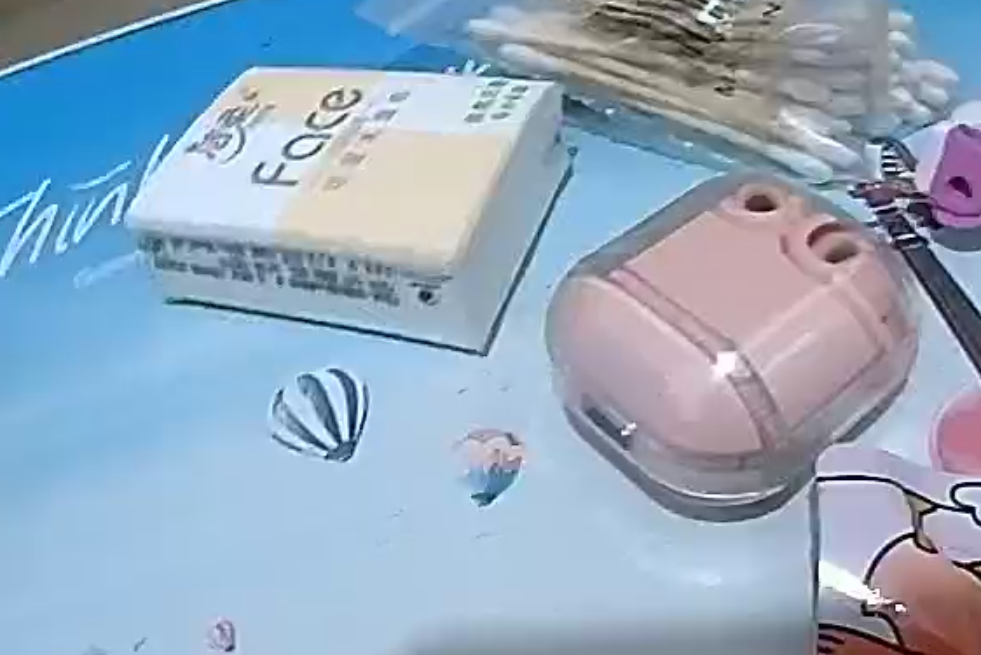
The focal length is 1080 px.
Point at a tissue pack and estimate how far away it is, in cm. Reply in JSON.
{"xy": [348, 208], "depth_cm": 16.4}
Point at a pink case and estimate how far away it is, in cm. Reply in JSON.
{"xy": [732, 357], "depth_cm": 12.7}
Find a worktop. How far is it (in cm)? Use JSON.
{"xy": [374, 619], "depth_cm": 14.3}
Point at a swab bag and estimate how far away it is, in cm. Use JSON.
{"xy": [706, 34], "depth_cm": 17.5}
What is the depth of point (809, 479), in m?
0.144
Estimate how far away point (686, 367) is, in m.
0.128
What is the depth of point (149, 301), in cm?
19.3
